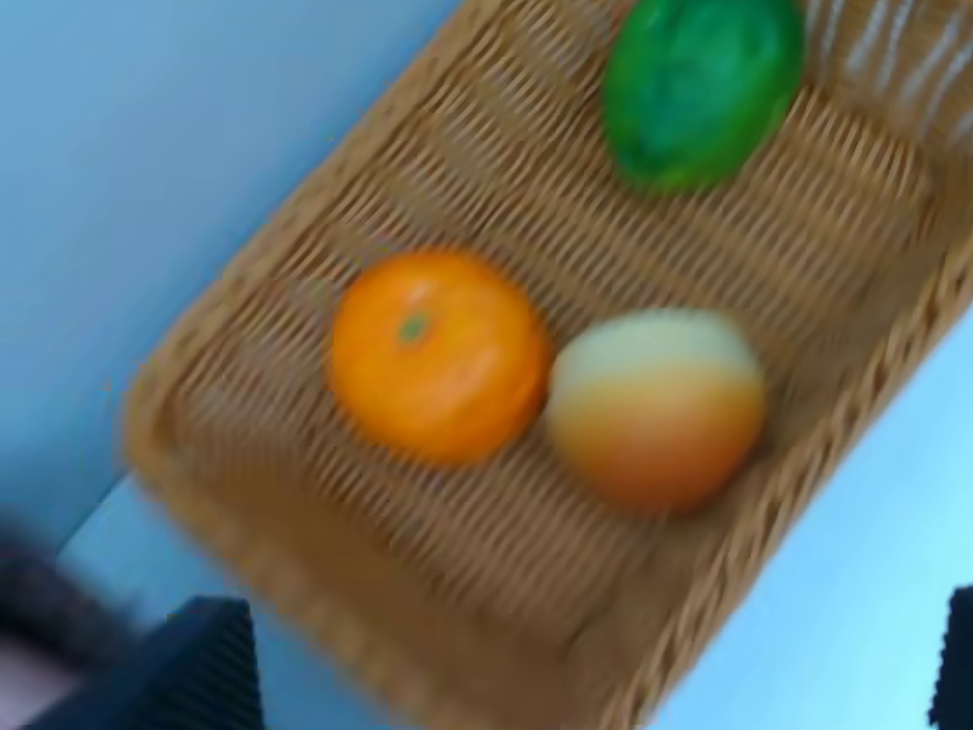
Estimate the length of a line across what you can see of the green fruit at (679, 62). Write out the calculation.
Physical span ≈ 6.5 cm
Edge pixels: (619, 33), (784, 115)
Span in the image = √((784 − 619)² + (115 − 33)²) = 184 px
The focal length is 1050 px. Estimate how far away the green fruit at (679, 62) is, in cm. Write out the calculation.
Depth = focal length × physical span ÷ span in the image = 1050 × 6.5 ÷ 184 = 37.1 cm
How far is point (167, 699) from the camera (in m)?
0.10
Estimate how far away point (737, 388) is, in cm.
33.8
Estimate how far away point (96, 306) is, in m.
0.39
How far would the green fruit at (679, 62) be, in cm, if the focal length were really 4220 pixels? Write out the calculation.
Depth = focal length × physical span ÷ span in the image = 4220 × 6.5 ÷ 184 = 149.1 cm
